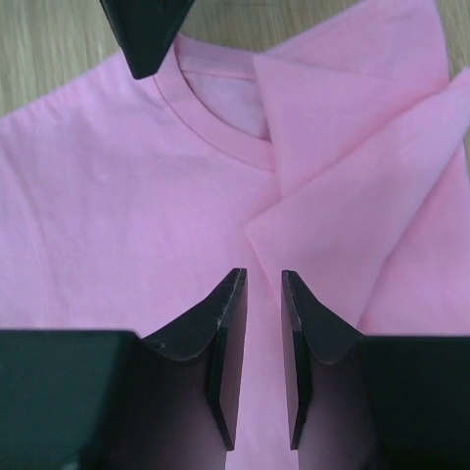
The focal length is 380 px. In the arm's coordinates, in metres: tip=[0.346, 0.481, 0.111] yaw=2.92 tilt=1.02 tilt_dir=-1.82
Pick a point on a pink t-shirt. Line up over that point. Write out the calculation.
Pink t-shirt: pixel (309, 156)
Going straight down, the gripper lands at: (258, 284)
Offset right in the image ≈ 0.031 m
Offset up in the image ≈ 0.078 m
Image right, in the arm's axes = (cos(yaw), sin(yaw)) = (cos(2.92), sin(2.92)) = (-0.976, 0.220)
Image up, in the arm's axes = (-sin(yaw), cos(yaw)) = (-0.220, -0.976)
Move = offset right × image right + offset up × image up = 0.031 × (-0.976, 0.220) + 0.078 × (-0.220, -0.976) = (-0.047, -0.069) m
Goal = tip + move = (0.346, 0.481) + (-0.047, -0.069) = (0.299, 0.412) m
Length of the move = √((-0.047)² + (-0.069)²) = 0.083 m
Already lined up (within 0.02 m)? 0.083 ≥ 0.02, so no
